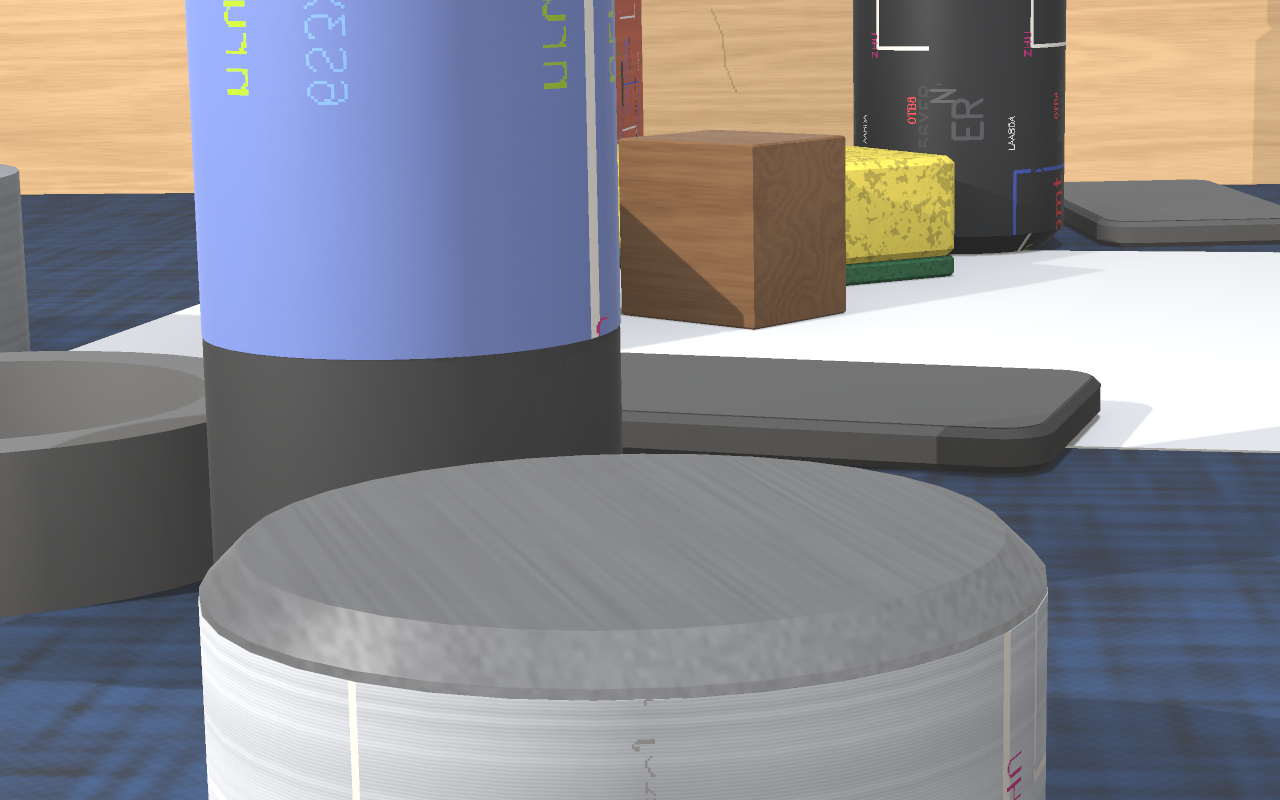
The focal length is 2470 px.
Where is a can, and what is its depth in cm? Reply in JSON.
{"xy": [627, 638], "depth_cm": 21.2}
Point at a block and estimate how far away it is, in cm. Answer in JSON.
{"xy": [733, 227], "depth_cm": 61.4}
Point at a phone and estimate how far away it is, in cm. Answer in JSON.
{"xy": [854, 411], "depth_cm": 45.7}
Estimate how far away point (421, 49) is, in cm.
32.1
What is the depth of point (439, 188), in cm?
32.5
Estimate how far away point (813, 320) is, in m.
0.629
